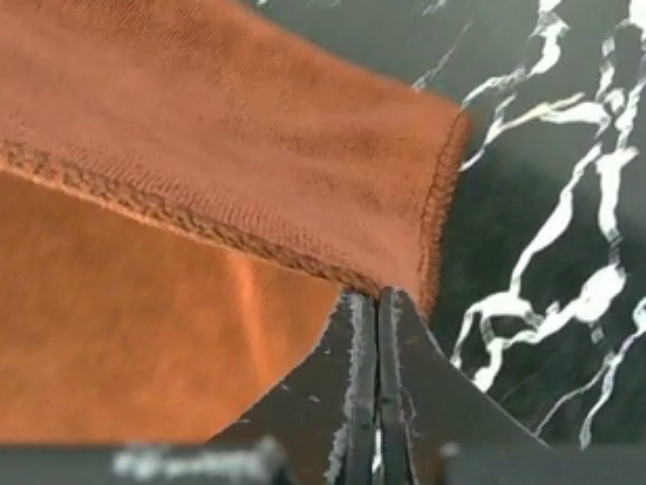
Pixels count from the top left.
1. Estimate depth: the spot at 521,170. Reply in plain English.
Maybe 287 millimeters.
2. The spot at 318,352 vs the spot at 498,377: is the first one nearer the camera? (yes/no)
yes
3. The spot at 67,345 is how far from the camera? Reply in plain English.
I'd say 294 millimeters.
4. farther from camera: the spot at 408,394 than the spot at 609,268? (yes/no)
no
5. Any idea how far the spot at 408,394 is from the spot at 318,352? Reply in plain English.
Roughly 20 millimeters in a straight line.
